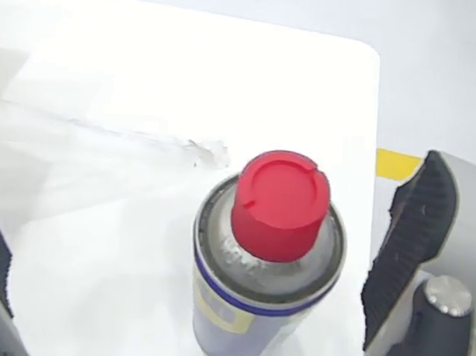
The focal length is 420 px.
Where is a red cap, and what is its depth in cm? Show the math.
Pixel: (281, 206)
Opposite edges: (269, 260), (292, 152)
Size in the image = sqrt((292 - 269)^2 + (260 - 152)^2) = 110 px
Actual size ≈ 4.0 cm
Depth = focal length * actual size / size in the image = 420 * 4.0 / 110 = 15.3 cm
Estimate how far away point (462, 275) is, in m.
0.077
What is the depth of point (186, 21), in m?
0.501
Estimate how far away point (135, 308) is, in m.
0.312
